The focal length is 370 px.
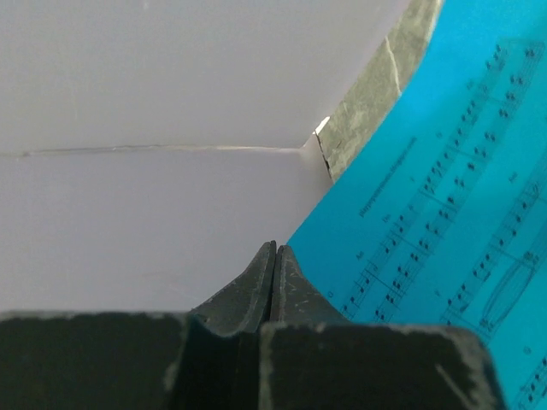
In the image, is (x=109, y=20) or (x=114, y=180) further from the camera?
(x=114, y=180)

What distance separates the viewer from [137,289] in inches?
11.28

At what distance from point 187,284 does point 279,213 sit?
0.11m

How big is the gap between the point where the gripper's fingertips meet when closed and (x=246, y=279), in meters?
0.05

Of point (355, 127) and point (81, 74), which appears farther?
point (355, 127)

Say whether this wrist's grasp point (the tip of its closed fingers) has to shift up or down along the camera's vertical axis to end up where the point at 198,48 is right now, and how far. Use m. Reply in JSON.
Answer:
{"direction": "up", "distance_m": 0.120}

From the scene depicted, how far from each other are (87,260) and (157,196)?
7.4 centimetres

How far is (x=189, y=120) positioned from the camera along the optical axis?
0.31m

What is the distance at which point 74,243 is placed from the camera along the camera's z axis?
288 mm

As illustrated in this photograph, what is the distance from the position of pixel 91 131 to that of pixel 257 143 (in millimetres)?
145

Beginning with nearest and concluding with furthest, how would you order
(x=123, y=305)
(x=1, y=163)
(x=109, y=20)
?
(x=109, y=20) < (x=123, y=305) < (x=1, y=163)

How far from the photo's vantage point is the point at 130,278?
0.29 meters

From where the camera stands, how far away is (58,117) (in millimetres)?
280

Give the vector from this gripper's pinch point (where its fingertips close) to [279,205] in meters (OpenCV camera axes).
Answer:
(0.003, -0.018, 0.204)

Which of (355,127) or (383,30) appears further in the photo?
(355,127)

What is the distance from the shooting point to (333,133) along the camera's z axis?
320mm

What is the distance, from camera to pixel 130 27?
0.22 meters

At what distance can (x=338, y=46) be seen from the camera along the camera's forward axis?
25.9 centimetres

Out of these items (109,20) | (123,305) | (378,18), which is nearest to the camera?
(109,20)

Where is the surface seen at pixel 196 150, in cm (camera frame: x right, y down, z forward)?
(-7.2, -5.1, 35.3)

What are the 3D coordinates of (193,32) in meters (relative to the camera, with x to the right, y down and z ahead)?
(-0.049, -0.106, 0.231)

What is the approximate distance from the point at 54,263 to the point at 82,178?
0.238 feet

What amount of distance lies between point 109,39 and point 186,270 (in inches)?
6.80

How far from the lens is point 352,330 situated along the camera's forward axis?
3.2 cm

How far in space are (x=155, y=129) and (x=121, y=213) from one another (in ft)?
0.25

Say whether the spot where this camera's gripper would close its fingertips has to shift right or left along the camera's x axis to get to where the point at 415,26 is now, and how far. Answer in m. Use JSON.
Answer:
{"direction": "right", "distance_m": 0.084}

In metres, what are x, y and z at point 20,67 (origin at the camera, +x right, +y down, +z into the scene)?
(-0.153, -0.084, 0.232)
